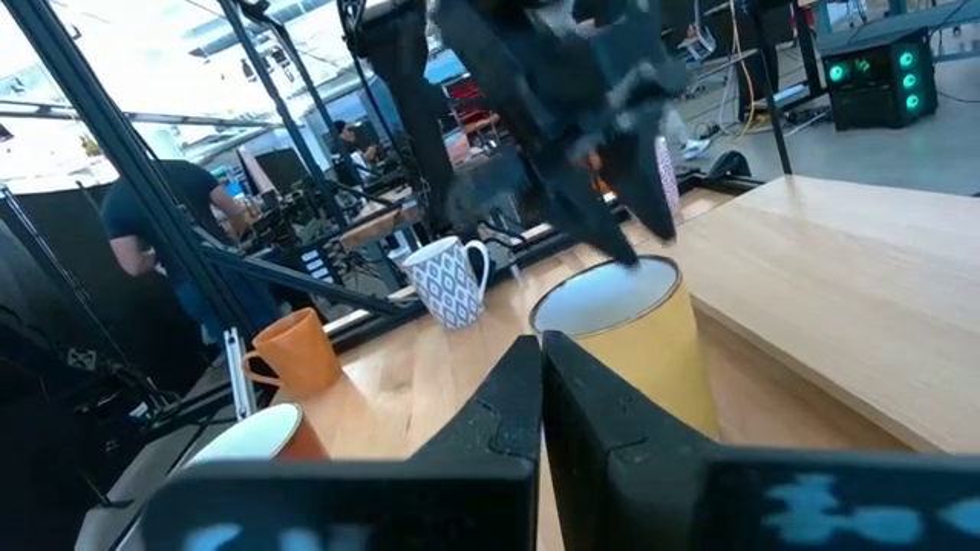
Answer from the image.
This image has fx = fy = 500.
The span of the mug at (294, 346) from edge to edge is twelve centimetres.
The handle at (253, 354) lies at roughly sixty-seven centimetres from the camera.
Along the camera's viewing axis, the mug at (294, 346) is sixty-five centimetres out.
